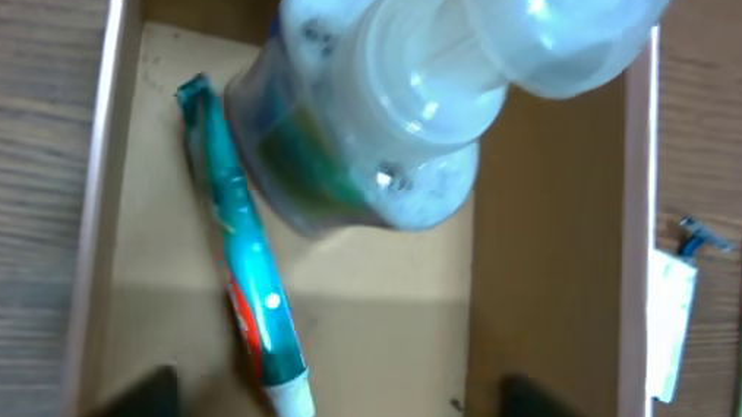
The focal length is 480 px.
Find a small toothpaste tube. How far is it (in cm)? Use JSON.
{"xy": [248, 262], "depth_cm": 17.7}
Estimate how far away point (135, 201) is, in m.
0.202
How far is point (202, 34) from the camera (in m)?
0.216
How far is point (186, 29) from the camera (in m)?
0.213
